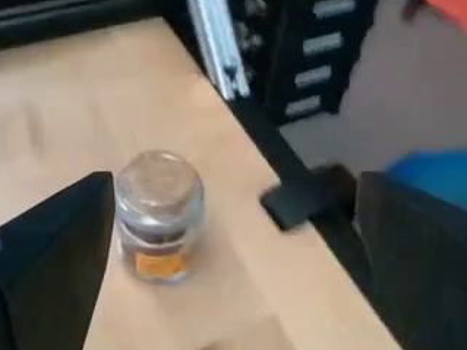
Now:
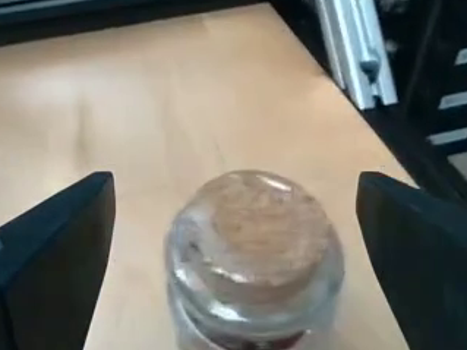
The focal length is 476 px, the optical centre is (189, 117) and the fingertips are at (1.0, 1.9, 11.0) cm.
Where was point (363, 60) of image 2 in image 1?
[226, 65]
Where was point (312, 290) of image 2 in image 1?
[189, 205]
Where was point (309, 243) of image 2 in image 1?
[185, 184]
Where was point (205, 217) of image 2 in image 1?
[134, 177]
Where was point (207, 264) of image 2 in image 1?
[137, 199]
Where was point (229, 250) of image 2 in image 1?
[146, 191]
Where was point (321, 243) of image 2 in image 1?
[191, 183]
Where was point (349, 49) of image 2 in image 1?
[215, 56]
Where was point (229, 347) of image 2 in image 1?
[149, 241]
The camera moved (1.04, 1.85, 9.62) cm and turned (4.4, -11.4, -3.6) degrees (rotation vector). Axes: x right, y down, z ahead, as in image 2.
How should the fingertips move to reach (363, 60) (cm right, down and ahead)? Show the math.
Match in image 1: (226, 65)
Lens distortion: small
Corrected for the turn = (226, 65) rotated by (-4.4, 11.4, 3.6) degrees = (326, 106)
Disparity in y = 106 − 60 = 46 px
Pixels from centre = 106 − 117 = -11 px
Depth = (focal length × move down − pixels from centre × move ahead) / disparity = (476 × 1.85 − (-11) × 9.62) / 46 = (880.6 − (-105.82)) / 46 = 986.42 / 46 = 21.4 cm
Right of the camera = (x − centre x) × depth / focal length = (363 − 189) × 21.4 / 476 = 7.8 cm
Down from the camera = (y − centre y) × depth / focal length = (60 − 117) × 21.4 / 476 = -2.6 cm
From the fingertips = (right, down, depth) − fingertips = (7.8, -2.6, 21.4) − (1.0, 1.9, 11.0) = (6.8, -4.5, 10.4) cm
If I closed now, would that point be between the fingertips? no
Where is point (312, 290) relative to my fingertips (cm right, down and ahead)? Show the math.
Match in image 1: (189, 205)
Lens distortion: small
Corrected for the turn = (189, 205) rotated by (-4.4, 11.4, 3.6) degrees = (279, 248)
Disparity in y = 248 − 290 = -42 px
Pixels from centre = 248 − 117 = 131 px
Depth = (focal length × move down − pixels from centre × move ahead) / disparity = (476 × 1.85 − 131 × 9.62) / (-42) = (880.6 − 1260.22) / (-42) = -379.62 / (-42) = 9.0 cm
Right of the camera = (x − centre x) × depth / focal length = (312 − 189) × 9.0 / 476 = 2.3 cm
Down from the camera = (y − centre y) × depth / focal length = (290 − 117) × 9.0 / 476 = 3.3 cm
From the fingertips = (right, down, depth) − fingertips = (2.3, 3.3, 9.0) − (1.0, 1.9, 11.0) = (1.3, 1.4, -2.0) cm
If I closed now, would that point be between the fingertips? yes
